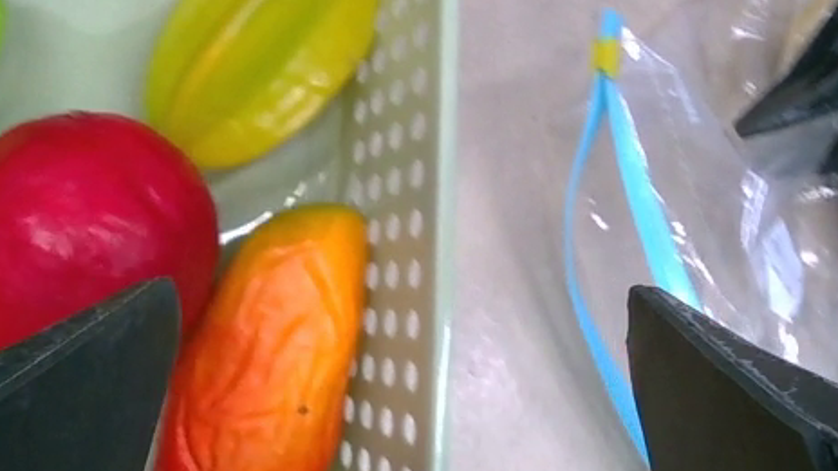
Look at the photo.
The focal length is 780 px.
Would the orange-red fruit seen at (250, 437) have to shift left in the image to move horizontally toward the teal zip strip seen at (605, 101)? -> No.
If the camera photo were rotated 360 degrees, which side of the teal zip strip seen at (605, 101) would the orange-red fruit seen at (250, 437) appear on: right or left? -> Left.
